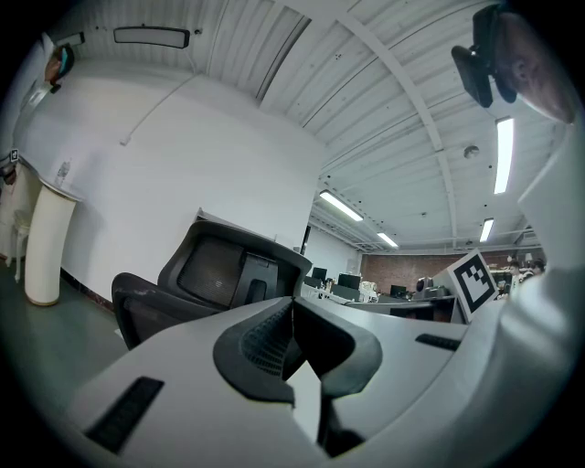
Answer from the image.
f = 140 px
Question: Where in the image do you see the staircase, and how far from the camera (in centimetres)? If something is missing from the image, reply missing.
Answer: missing

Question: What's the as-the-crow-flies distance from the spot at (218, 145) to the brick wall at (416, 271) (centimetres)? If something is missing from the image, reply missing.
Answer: Roughly 636 centimeters in a straight line.

